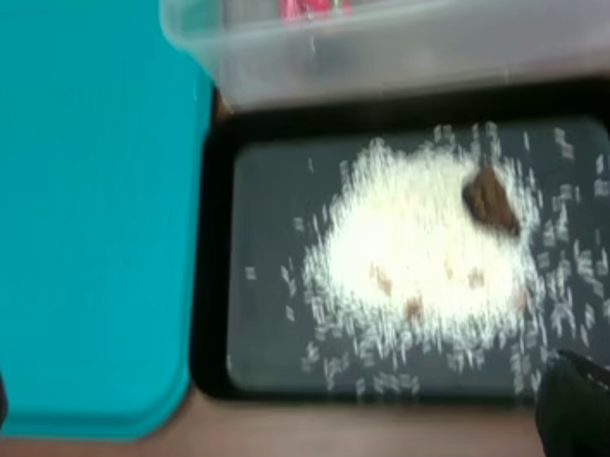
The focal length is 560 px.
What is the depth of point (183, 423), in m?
0.354
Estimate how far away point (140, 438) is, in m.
0.357
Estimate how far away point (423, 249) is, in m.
0.353
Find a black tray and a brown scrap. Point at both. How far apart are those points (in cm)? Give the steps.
Black tray: pixel (607, 100), depth ≈ 34.0 cm
Brown scrap: pixel (485, 192), depth ≈ 35.2 cm
Offset in the image plane ≈ 9.0 cm
Depth offset = 35.2 − 34.0 = 1.2 cm
Straight-line distance = √(offset in the image plane² + depth offset²) = √(9.0² + 1.2²) = 9.1 cm
